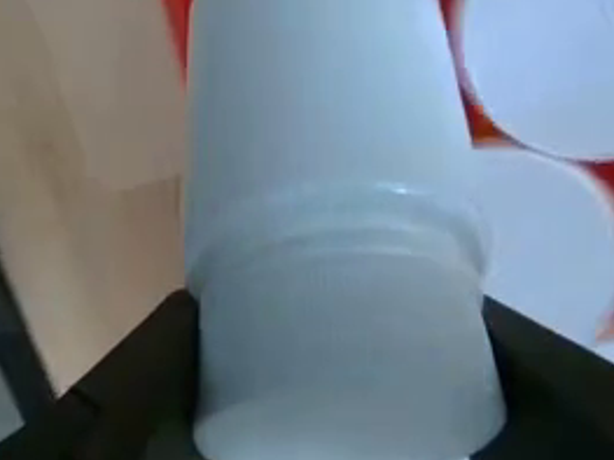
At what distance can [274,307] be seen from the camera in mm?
81

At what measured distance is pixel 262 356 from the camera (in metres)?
0.08

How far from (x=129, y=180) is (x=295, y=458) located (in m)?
0.17

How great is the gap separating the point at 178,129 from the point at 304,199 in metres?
0.15

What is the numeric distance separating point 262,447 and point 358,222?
2.7 cm

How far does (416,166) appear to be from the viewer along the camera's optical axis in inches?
3.52

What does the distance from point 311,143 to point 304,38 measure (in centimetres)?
1.7

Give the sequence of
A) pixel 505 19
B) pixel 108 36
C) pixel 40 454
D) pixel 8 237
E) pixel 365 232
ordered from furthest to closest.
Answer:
pixel 8 237
pixel 108 36
pixel 505 19
pixel 365 232
pixel 40 454

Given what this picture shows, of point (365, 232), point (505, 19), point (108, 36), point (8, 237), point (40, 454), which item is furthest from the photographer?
point (8, 237)

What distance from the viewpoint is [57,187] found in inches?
9.66

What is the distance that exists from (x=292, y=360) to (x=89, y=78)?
17.4cm

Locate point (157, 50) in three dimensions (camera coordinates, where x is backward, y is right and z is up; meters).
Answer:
(-0.219, -0.044, 0.053)

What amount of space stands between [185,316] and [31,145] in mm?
170

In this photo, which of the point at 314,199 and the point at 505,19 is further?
the point at 505,19

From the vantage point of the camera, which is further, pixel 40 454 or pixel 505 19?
pixel 505 19

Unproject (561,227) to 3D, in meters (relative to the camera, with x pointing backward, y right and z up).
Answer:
(-0.139, 0.046, 0.001)

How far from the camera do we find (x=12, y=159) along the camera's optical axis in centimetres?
24.6

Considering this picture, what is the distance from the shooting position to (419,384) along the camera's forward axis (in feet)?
0.26

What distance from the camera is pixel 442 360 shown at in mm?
80

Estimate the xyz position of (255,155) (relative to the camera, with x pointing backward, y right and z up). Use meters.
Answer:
(-0.090, -0.006, 0.009)

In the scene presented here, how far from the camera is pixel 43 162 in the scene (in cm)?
24.3

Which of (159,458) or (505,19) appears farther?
(505,19)

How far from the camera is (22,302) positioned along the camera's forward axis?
26.7cm
